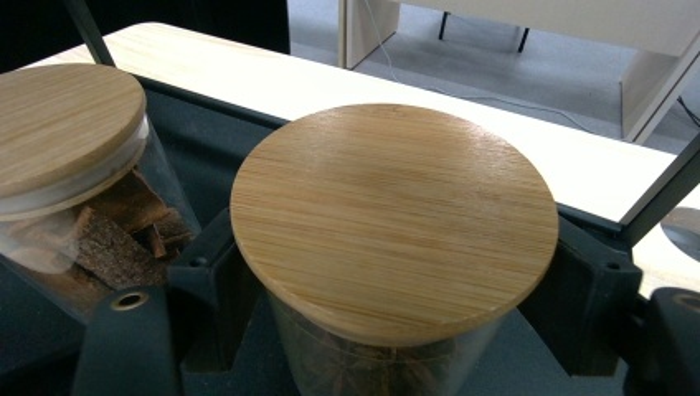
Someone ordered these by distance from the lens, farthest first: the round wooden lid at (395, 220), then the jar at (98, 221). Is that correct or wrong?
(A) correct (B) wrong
B

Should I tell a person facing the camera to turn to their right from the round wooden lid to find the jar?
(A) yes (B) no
A

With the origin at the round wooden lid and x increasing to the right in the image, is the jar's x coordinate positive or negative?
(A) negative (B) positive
A

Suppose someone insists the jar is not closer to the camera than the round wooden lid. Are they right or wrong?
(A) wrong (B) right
B

